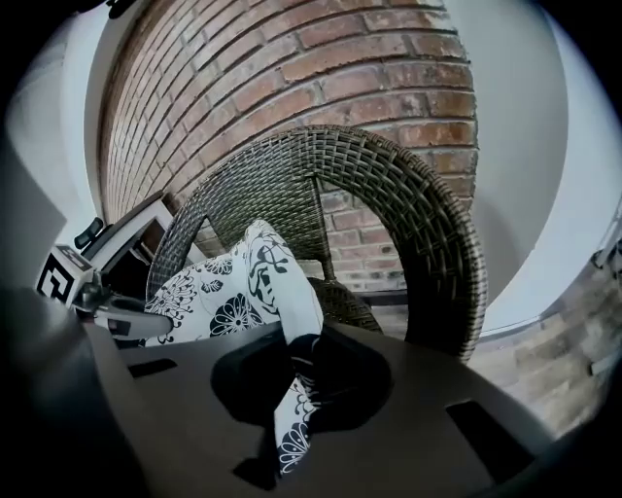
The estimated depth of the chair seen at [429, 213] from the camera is 4 in.
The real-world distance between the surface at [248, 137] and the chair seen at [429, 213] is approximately 15 in.
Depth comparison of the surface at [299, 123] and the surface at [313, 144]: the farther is the surface at [299, 123].
